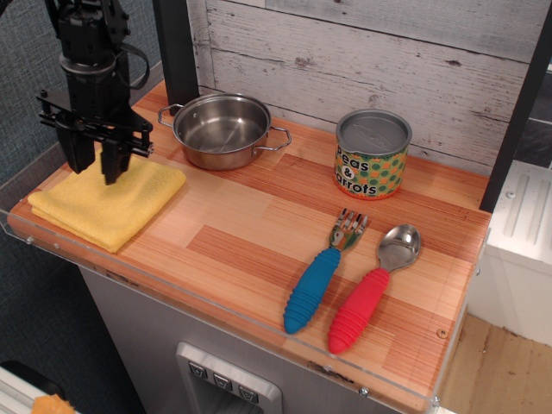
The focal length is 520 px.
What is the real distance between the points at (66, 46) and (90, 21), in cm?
2.7
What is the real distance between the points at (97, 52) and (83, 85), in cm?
3.3
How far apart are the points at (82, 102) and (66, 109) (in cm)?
2.1
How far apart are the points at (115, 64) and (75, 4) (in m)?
0.049
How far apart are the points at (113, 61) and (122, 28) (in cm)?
2.6
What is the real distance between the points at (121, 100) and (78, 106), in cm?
3.6
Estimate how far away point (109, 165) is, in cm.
44.3
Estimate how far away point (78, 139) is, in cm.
45.1
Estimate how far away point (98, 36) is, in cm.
37.5
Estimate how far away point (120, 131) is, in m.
0.430
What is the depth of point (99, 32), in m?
0.374
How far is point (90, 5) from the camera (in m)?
0.389
